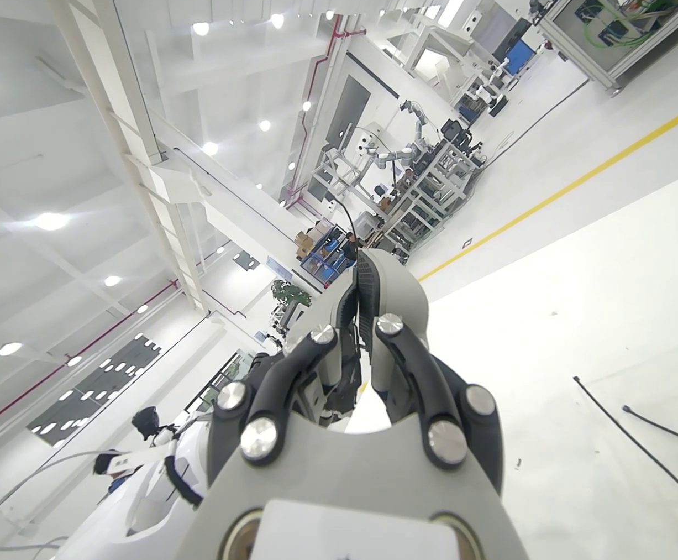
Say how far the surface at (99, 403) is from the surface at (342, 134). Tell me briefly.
Straight line: 8.13 m.
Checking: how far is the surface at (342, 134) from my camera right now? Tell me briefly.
6.07 m, roughly.
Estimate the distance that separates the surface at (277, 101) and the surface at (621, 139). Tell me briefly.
Approximately 5.75 m.
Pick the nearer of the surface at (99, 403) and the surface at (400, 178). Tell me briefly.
The nearer one is the surface at (400, 178).
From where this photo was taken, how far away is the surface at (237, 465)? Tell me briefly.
Roughly 0.07 m from the viewpoint.
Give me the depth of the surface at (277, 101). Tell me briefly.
It's 5.22 m away.
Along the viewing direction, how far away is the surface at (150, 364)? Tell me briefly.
About 6.24 m from the camera.
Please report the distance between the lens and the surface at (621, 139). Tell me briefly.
I'd say 1.58 m.
